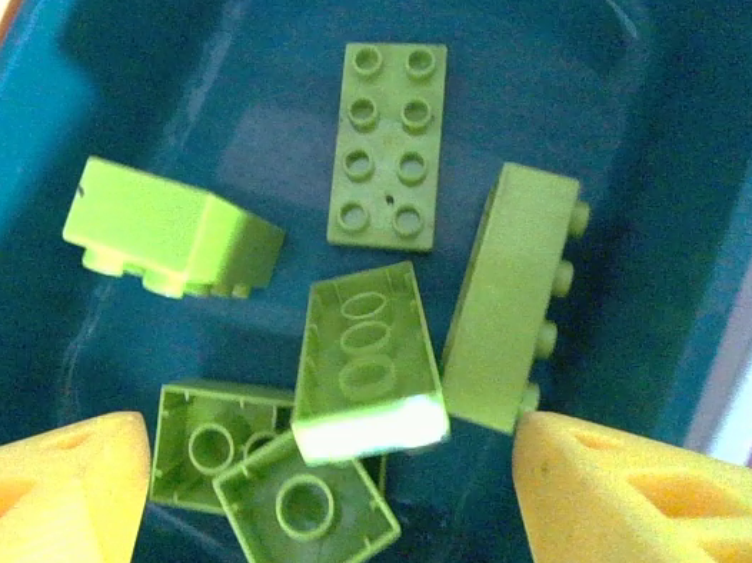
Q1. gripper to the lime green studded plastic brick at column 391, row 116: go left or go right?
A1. right

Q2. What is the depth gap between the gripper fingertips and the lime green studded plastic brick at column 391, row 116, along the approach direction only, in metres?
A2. 0.100

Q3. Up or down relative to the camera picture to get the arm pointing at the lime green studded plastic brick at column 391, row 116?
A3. up

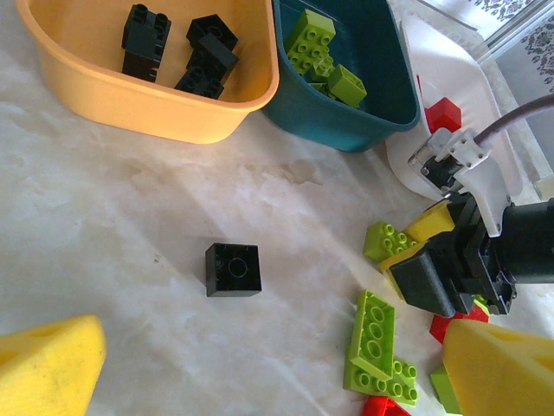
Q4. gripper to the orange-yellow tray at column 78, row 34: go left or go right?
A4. left

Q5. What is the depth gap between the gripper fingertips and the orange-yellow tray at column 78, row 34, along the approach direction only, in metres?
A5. 0.222

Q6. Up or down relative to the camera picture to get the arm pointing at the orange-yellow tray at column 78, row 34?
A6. up

